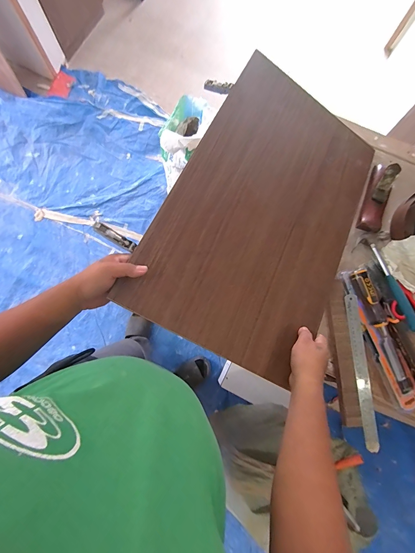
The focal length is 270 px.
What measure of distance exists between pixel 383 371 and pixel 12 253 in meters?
1.635

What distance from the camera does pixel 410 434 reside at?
47.84 inches

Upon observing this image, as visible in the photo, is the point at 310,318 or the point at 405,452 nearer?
the point at 310,318

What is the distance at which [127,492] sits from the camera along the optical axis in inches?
8.07

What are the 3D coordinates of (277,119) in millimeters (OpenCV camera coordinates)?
(157, -355, 615)

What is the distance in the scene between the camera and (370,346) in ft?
1.978

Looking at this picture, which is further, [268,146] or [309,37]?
[309,37]

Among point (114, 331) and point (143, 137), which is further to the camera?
point (143, 137)

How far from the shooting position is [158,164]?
5.008 feet

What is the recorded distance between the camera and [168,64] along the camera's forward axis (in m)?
1.613

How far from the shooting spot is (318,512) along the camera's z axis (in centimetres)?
31.5

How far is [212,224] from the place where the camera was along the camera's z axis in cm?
51.9

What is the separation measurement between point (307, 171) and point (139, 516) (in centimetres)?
65.3

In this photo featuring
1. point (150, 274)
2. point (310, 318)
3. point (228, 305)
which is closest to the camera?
point (150, 274)

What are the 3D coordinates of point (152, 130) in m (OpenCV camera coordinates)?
(-0.313, -0.834, 1.552)

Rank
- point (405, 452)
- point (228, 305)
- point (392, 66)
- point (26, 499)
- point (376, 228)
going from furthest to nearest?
point (392, 66)
point (405, 452)
point (376, 228)
point (228, 305)
point (26, 499)

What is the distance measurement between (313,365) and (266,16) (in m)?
2.345

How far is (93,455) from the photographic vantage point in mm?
223

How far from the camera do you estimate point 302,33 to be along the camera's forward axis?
6.044 ft

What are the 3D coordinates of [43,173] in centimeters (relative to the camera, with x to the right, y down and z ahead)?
(-89.9, -56.8, 149.1)

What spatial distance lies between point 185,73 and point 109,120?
0.540 metres

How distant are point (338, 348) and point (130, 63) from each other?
6.252 feet

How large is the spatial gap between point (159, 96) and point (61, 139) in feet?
2.043
